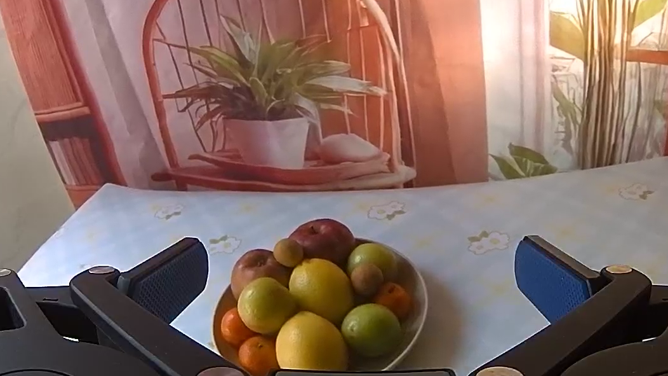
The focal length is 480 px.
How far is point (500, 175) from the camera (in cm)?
69.7
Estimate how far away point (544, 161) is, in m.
0.674
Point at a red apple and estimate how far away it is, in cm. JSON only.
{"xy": [327, 239], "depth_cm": 43.4}
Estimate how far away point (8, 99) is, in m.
0.888
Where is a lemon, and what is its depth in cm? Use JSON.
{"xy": [310, 342], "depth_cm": 32.5}
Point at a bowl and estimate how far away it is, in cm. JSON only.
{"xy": [409, 277], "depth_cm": 42.2}
